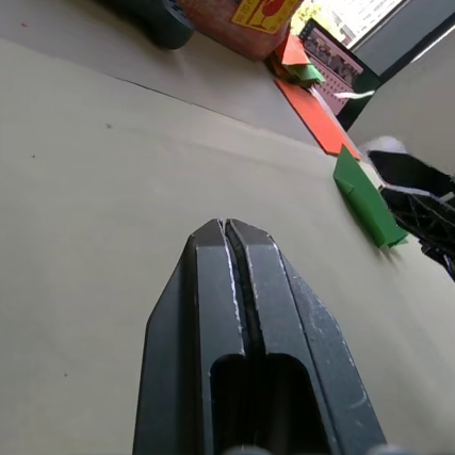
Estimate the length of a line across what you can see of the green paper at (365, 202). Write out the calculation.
Physical span ~ 12.5 cm
Endpoints: (337, 161), (395, 244)
Span in pixels = sqrt((395 - 337)**2 + (244 - 161)**2) = 101 px
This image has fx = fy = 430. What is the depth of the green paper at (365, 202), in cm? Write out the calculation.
Depth = focal length * physical span / span in pixels = 430 * 12.5 / 101 = 53.2 cm
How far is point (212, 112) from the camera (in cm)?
41.5
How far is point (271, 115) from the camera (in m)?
0.53
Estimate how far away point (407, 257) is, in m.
0.54
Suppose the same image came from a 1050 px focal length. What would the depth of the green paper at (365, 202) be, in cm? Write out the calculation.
Depth = focal length * physical span / span in pixels = 1050 * 12.5 / 101 = 130.0 cm
